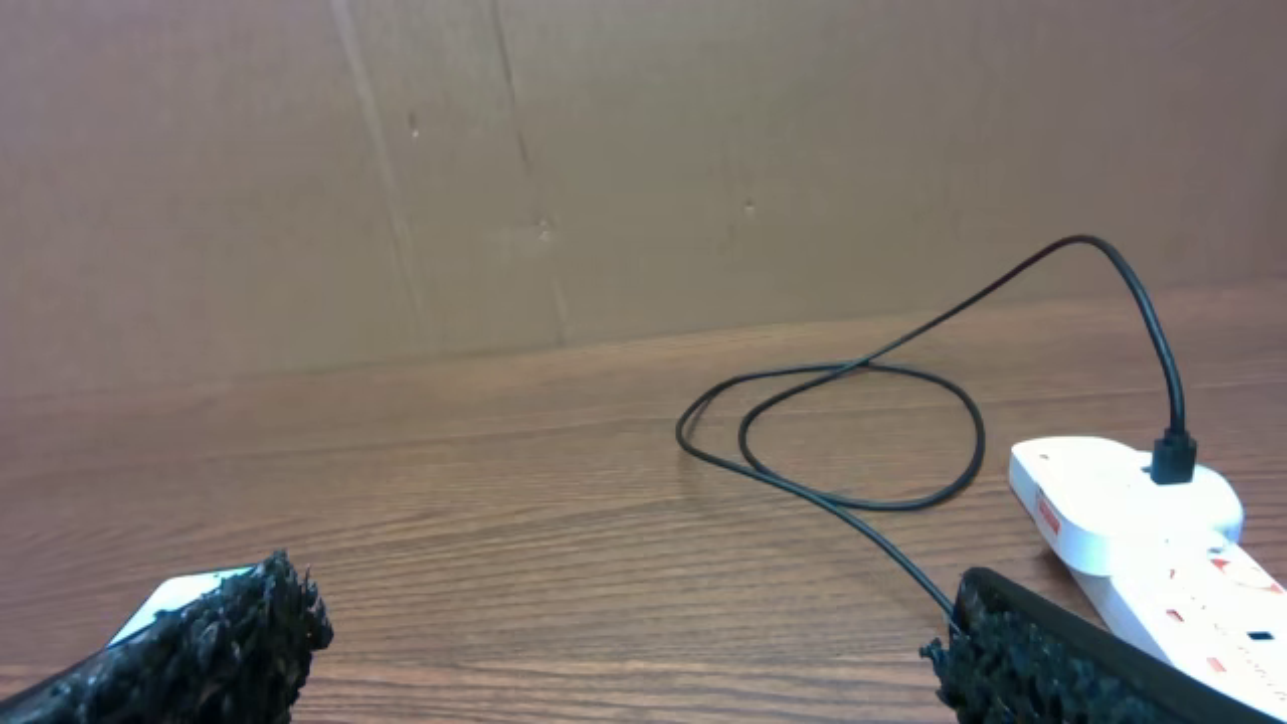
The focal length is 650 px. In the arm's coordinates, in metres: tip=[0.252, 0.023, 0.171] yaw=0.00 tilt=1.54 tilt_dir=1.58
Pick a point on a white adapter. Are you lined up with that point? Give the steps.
White adapter: at (1187, 600)
Where the gripper would land if it went straight down: below the picture
Offset right in the picture ≈ 0.194 m
Offset up in the picture ≈ 0.119 m
Picture right, in the arm's axes = (cos(yaw), sin(yaw)) = (cos(0.00), sin(0.00)) = (1.000, 0.000)
Picture up, in the arm's axes = (-sin(yaw), cos(yaw)) = (0.000, 1.000)
Move = offset right × picture right + offset up × picture up = 0.194 × (1.000, 0.000) + 0.119 × (0.000, 1.000) = (0.194, 0.119) m
New position = tip + move = (0.252, 0.023) + (0.194, 0.119) = (0.446, 0.142) m
Length of the move = √(0.194² + 0.119²) = 0.228 m
Lined up (within 0.02 m)? 0.228 ≥ 0.02, so no
